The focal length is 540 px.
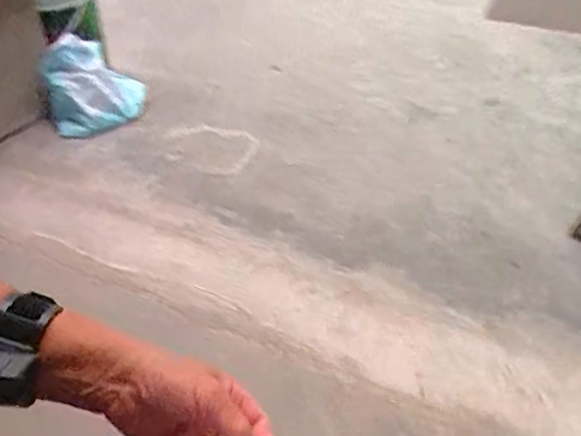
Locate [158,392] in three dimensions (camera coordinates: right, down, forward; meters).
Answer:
(-0.092, 0.122, 0.376)

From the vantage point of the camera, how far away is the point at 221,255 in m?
1.326

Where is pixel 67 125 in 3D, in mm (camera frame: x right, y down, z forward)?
(-718, -298, 1775)

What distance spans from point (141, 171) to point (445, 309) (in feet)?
3.355

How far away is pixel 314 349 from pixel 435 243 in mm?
518

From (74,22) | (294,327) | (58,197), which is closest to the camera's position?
(294,327)

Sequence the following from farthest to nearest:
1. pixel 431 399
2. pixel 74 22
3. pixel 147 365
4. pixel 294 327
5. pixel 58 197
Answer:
pixel 74 22
pixel 58 197
pixel 294 327
pixel 431 399
pixel 147 365

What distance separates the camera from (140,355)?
1.267 feet

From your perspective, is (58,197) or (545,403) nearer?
(545,403)

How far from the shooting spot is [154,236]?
54.87 inches

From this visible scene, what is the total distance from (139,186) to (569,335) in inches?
47.26

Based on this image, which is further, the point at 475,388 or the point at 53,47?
the point at 53,47

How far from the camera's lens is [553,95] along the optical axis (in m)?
1.960

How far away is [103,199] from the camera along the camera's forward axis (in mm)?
1488

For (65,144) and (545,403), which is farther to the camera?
(65,144)

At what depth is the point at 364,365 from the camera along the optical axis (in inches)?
39.00

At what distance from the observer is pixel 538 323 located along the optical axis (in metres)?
1.087

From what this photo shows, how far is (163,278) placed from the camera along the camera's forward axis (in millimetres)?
1168

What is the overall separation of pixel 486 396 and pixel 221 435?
70.9 centimetres

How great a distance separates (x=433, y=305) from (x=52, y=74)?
136.9 centimetres

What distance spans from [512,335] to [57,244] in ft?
3.549

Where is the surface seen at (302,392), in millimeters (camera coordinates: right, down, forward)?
(21, 304, 923)

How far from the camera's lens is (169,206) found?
1.486 metres
